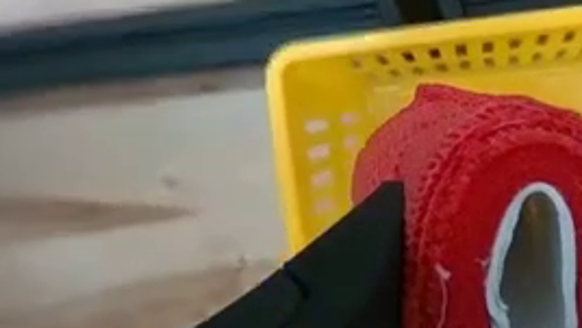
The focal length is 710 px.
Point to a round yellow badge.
no round yellow badge in view
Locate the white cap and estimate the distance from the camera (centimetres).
not found
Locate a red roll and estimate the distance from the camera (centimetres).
<511, 266>, 9.3 centimetres
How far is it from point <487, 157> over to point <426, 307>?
2.0 centimetres
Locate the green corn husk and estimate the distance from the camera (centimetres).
no green corn husk in this image
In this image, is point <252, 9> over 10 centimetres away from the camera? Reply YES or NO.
YES
